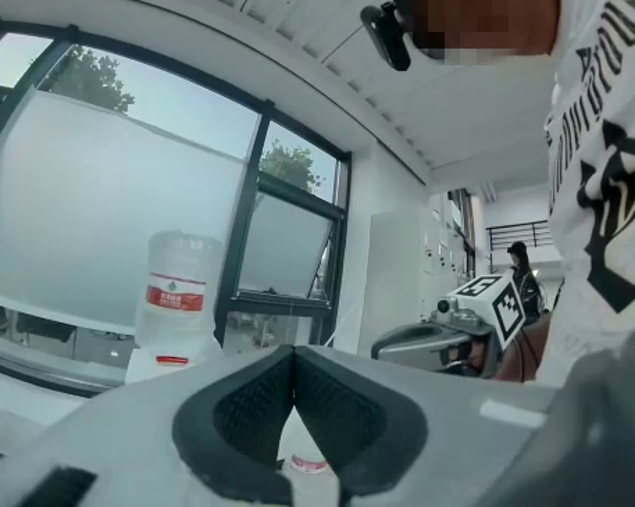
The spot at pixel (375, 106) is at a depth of 1681 mm.
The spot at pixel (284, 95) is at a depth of 1372 mm.
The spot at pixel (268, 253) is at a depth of 1501 mm.
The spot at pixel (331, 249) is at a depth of 1830 mm.
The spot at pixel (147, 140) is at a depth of 908 mm.
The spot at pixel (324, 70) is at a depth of 1320 mm.
